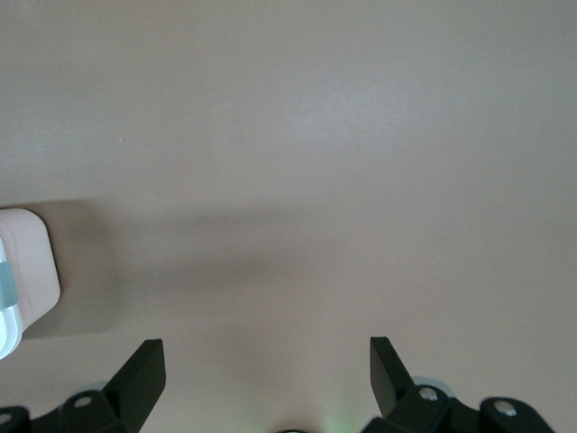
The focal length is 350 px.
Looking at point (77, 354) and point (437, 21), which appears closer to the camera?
point (437, 21)

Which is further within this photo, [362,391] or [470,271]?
[362,391]

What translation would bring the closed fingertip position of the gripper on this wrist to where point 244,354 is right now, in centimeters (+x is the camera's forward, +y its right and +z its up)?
(49.8, -7.6, -20.1)

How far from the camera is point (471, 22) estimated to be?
1.799 ft

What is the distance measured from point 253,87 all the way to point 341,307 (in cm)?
41.5

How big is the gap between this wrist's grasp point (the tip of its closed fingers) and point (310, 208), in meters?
0.45

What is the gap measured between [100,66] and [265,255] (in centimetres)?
42.1

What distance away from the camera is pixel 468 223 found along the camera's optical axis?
60.7 cm

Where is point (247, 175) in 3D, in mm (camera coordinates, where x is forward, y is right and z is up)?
(600, -74, 73)

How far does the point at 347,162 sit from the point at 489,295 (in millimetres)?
356

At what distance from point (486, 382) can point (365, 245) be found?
1.194 ft

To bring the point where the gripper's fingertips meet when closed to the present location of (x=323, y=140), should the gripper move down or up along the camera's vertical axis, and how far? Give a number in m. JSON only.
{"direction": "up", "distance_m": 0.190}

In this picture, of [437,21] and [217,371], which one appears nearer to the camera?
[437,21]

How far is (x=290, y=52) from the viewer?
1.846 feet

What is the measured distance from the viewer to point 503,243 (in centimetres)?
61.2

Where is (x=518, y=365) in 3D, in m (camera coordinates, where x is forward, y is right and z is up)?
(0.655, 0.433, -0.280)

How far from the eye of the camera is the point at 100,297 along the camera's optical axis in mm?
647

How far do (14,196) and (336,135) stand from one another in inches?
22.73

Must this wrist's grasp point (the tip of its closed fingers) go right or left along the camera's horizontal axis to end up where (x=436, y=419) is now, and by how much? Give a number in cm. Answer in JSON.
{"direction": "right", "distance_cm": 5.1}

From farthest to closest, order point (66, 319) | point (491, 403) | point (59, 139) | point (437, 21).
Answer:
point (66, 319)
point (59, 139)
point (437, 21)
point (491, 403)

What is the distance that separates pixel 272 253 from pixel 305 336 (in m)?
0.17

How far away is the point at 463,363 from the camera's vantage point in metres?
0.66

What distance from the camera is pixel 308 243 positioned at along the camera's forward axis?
0.62 metres

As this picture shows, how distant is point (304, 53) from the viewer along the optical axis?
1.845 ft

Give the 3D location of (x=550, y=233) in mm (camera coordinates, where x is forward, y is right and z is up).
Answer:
(607, 456, -27)

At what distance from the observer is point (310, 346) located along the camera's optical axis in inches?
25.83

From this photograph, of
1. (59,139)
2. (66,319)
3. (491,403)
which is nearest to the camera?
(491,403)
